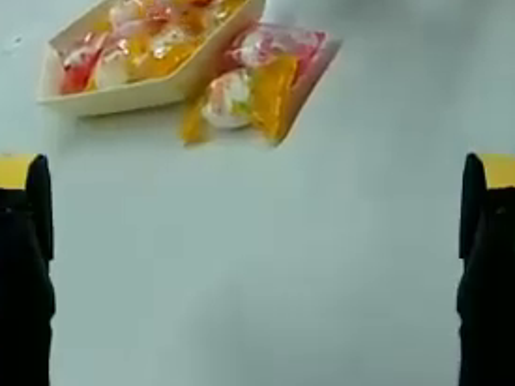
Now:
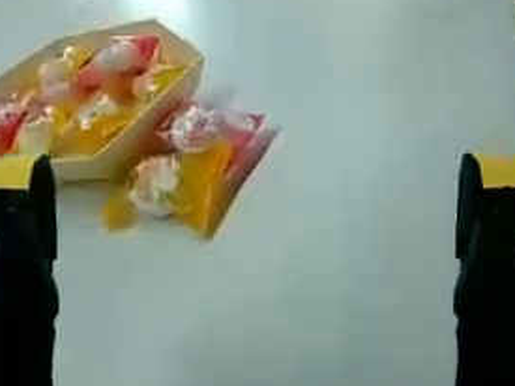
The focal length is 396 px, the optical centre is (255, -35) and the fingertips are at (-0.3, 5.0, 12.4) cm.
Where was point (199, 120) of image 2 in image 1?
[266, 38]
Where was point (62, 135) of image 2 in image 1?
[138, 64]
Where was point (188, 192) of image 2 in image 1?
[259, 101]
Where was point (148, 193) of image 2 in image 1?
[222, 106]
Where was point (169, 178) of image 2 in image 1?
[241, 90]
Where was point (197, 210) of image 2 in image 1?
[268, 118]
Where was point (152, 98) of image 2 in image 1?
[220, 23]
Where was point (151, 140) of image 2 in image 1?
[221, 59]
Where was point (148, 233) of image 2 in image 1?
[220, 145]
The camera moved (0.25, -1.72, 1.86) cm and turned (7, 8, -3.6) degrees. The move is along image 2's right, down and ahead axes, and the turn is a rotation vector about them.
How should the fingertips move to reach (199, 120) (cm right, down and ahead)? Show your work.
Match in image 1: (266, 38)
Lens distortion: too large to triangulate
Depth by eye ≈ 21.7 cm
Right of the camera ≈ -3.3 cm
Down from the camera ≈ 9.1 cm
From the fingertips = (right, down, depth) - fingertips = (-3.3, 9.1, 21.7) - (-0.3, 5.0, 12.4) = (-3.0, 4.1, 9.3) cm
Between the fingers? no
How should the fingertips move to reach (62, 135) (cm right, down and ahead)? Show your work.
Match in image 1: (138, 64)
Lens distortion: too large to triangulate
Depth by eye ≈ 22.1 cm
Right of the camera ≈ -12.7 cm
Down from the camera ≈ 11.2 cm
From the fingertips = (right, down, depth) - fingertips = (-12.7, 11.2, 22.1) - (-0.3, 5.0, 12.4) = (-12.4, 6.2, 9.7) cm
Between the fingers? no
